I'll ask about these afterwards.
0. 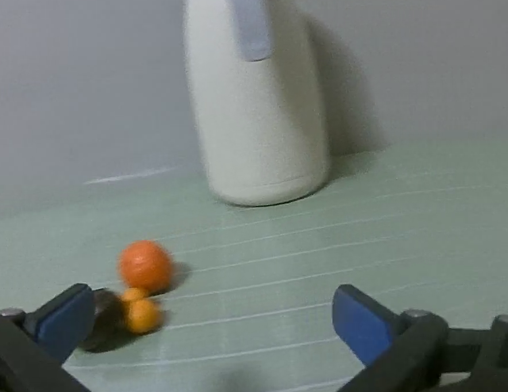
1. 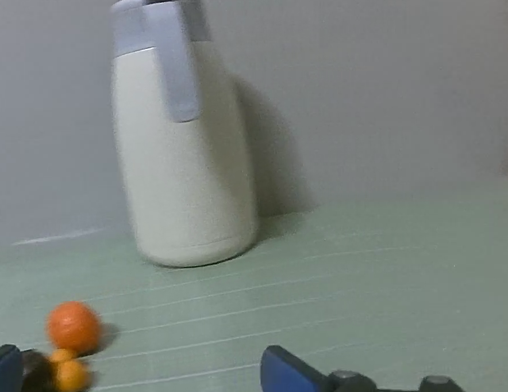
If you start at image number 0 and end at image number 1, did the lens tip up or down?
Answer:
Up
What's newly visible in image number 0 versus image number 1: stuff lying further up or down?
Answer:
Down
